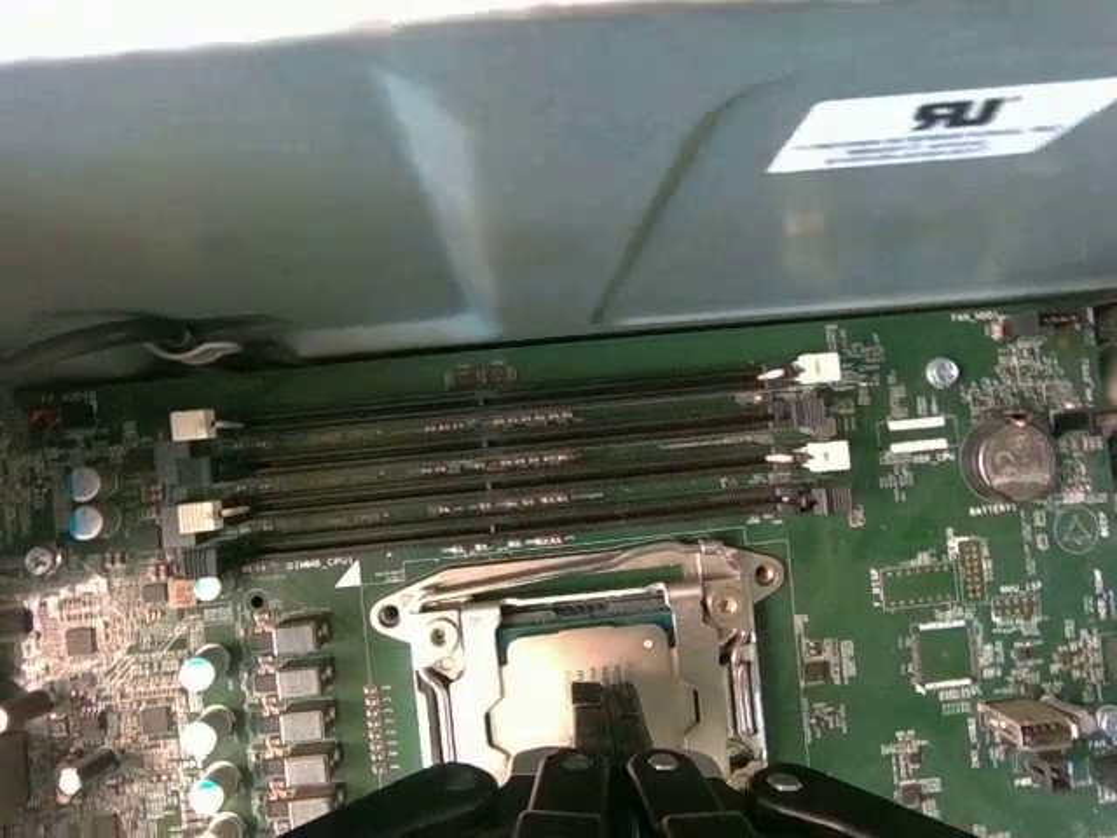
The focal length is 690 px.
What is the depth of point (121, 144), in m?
0.063
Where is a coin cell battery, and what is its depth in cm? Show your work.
Location: (1011, 458)
Opposite edges: (960, 456), (1056, 456)
Apparent size = 1056 - 960 = 96 px
Physical size ≈ 2.3 cm
Depth = focal length × physical size / apparent size = 690 × 2.3 / 96 = 16.5 cm
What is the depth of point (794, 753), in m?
0.174
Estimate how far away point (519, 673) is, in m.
0.164
